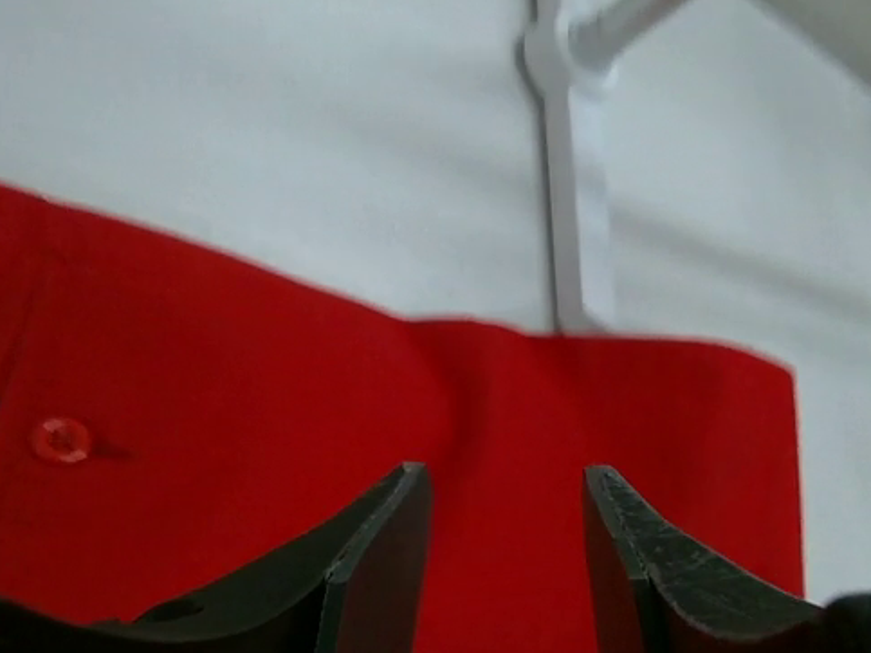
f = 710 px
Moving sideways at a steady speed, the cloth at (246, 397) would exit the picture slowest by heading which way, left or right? right
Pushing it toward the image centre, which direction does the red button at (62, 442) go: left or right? right
